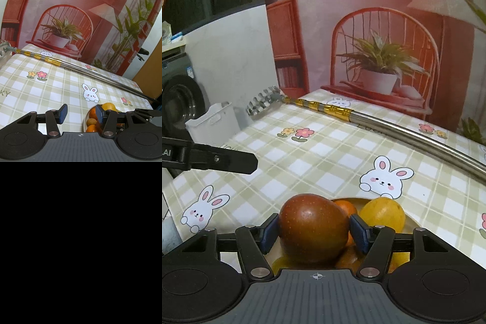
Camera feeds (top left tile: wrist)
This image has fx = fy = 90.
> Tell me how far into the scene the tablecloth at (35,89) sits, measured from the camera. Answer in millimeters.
273 millimeters
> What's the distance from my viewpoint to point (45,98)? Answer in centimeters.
26.8 centimeters
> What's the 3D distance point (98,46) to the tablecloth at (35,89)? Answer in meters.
0.613 meters
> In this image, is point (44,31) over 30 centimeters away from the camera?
Yes
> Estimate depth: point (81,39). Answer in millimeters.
662 millimeters
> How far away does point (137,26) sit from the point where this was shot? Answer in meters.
0.606 meters
